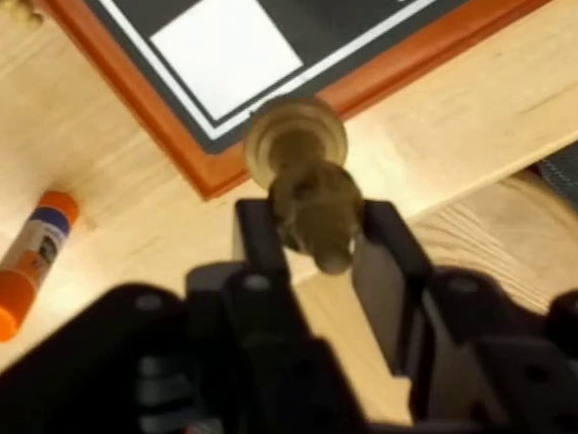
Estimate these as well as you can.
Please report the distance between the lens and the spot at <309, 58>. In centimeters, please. around 27 cm
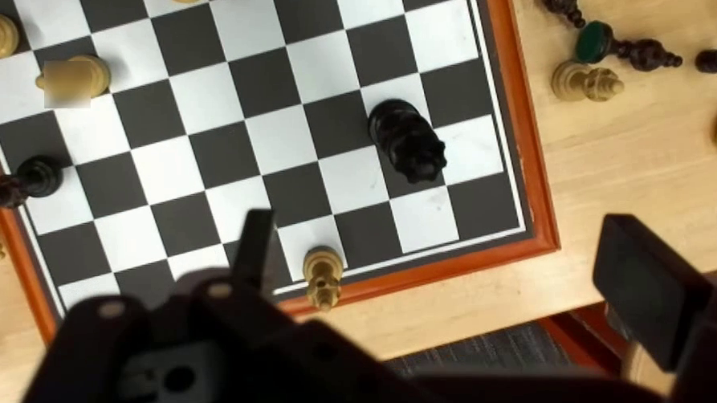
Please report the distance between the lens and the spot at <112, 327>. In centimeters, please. around 10 cm
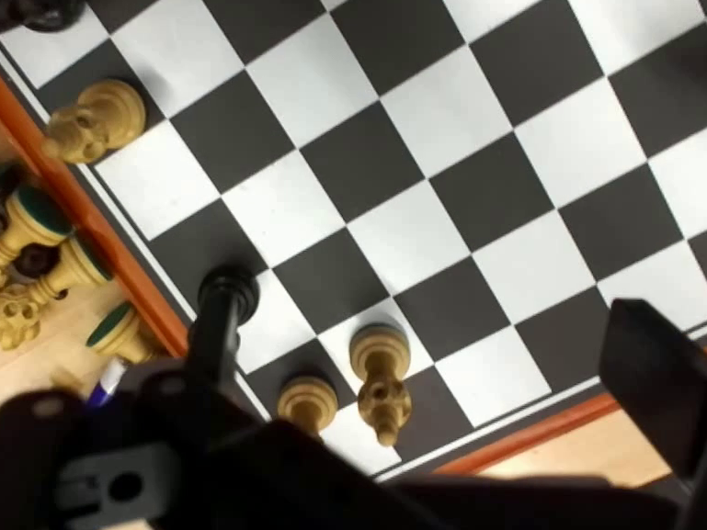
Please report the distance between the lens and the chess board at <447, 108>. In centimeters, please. around 28 cm
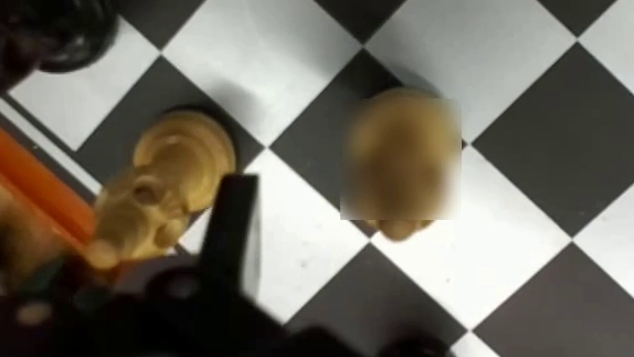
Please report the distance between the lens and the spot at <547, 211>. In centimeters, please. around 22 cm
